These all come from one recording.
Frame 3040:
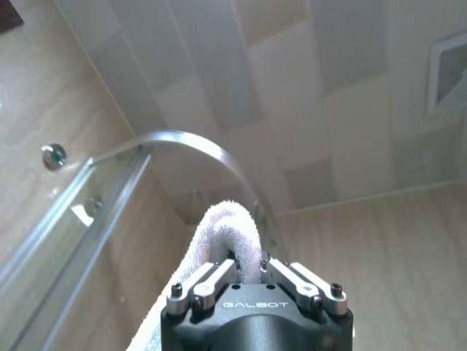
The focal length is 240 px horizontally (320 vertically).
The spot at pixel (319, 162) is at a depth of 1.4 m.
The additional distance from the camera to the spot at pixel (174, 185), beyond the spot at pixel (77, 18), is 0.5 m.
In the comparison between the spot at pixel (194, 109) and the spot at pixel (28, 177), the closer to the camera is the spot at pixel (28, 177).
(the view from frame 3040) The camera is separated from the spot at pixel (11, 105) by 1.0 m.
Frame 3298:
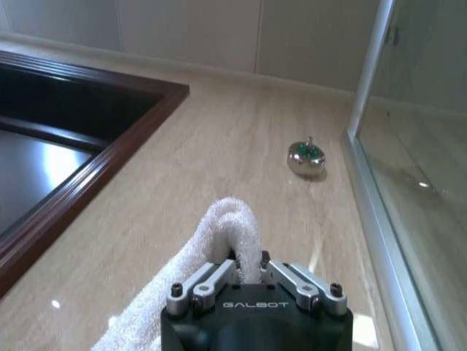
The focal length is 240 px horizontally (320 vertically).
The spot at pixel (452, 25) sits 0.4 m from the camera.
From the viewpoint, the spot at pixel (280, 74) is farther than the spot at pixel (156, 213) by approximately 0.5 m.
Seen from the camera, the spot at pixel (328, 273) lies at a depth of 0.4 m.
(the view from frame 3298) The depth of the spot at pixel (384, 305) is 0.3 m.
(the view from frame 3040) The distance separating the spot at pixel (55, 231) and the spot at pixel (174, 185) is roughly 0.8 m.
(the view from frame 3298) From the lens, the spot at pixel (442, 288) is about 0.3 m away.
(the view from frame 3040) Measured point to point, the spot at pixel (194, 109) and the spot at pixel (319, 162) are 0.8 m apart.
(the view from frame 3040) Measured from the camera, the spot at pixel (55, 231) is 1.1 m away.
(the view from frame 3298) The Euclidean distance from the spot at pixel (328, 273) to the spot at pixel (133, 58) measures 1.1 m.
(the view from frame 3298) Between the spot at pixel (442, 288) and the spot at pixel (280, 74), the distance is 0.8 m.
